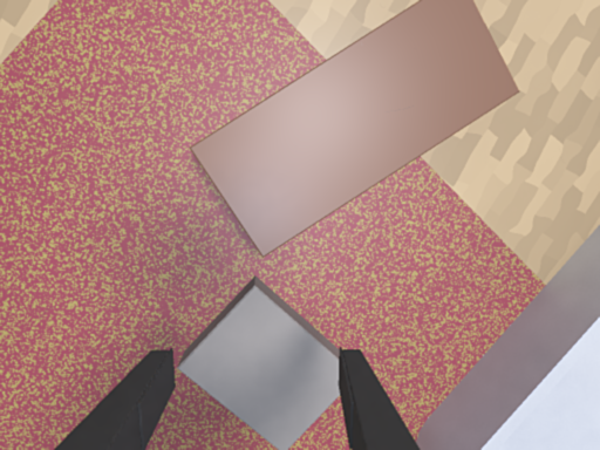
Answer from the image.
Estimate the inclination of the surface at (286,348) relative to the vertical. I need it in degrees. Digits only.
90
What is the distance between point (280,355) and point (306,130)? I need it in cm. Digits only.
11.5
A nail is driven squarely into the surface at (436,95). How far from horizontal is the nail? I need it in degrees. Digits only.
90
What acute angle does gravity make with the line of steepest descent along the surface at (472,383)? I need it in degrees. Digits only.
0
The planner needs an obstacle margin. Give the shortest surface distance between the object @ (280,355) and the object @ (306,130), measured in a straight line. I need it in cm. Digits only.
1.5
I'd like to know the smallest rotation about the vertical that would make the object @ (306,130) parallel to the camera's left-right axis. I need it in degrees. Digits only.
32
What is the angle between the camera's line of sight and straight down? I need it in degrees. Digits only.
9
